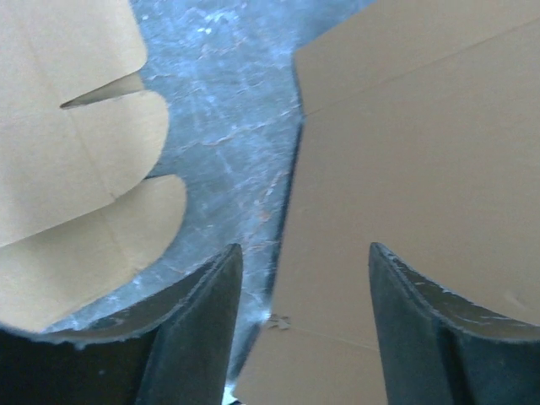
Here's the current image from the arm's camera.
Prompt: Looking at this photo, is the panel at pixel column 485, row 168 farther from the camera than the point at column 18, row 65? Reply YES or NO.
Response: NO

Prompt: Looking at this photo, is the point at column 161, row 329 farther from the camera than the point at column 83, row 301? Reply YES or NO.
Response: NO

Prompt: Looking at this photo, is the point at column 391, row 55 farther from the camera than the point at column 24, row 222? Reply YES or NO.
Response: YES

Prompt: Looking at this photo, is the point at column 260, row 350 farther from the camera than the point at column 336, row 321? Reply YES or NO.
Response: YES

Prompt: What's the 3D distance the panel at pixel column 485, row 168 to the point at column 260, row 350, in centimetres? Just the number.
Response: 20.2

Prompt: need distance the point at column 391, row 55 to the point at column 161, row 329
Use centimetres. Just the number.
Response: 23.4

